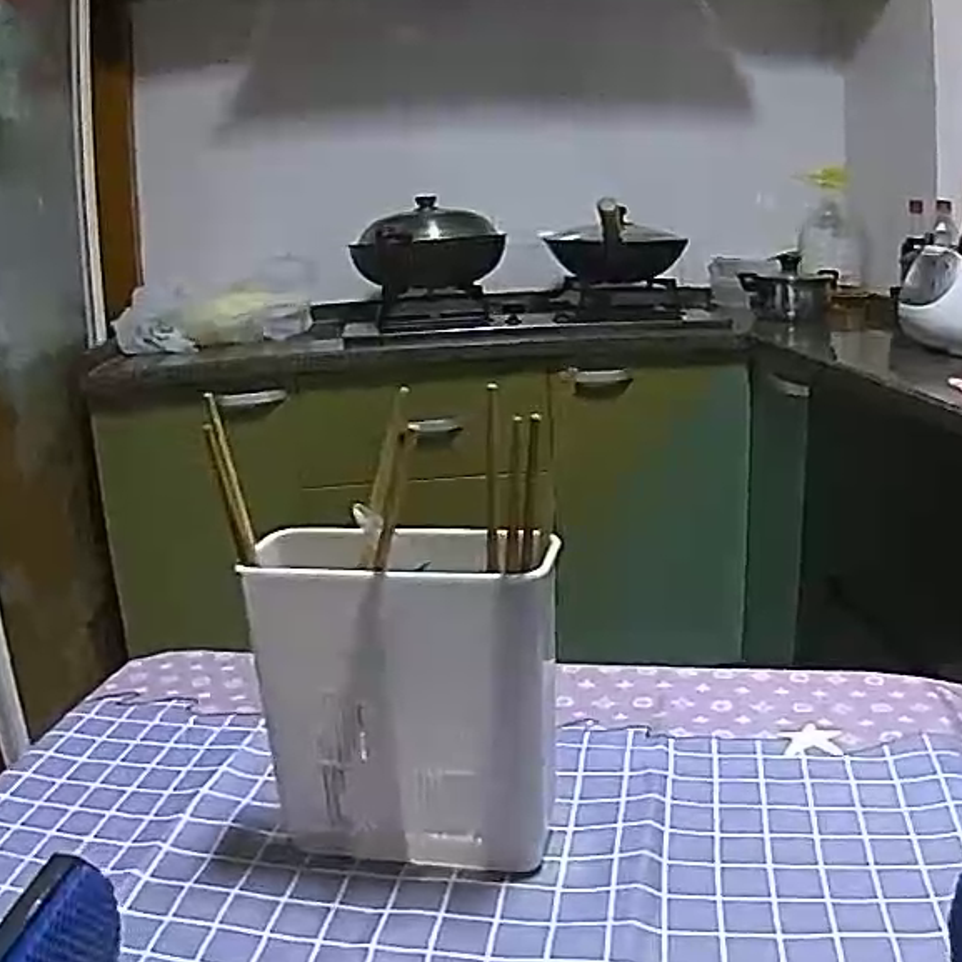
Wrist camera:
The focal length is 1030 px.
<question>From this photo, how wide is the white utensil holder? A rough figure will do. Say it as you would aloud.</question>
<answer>fourteen centimetres</answer>
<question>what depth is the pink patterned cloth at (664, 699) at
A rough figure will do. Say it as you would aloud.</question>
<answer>sixty-seven centimetres</answer>
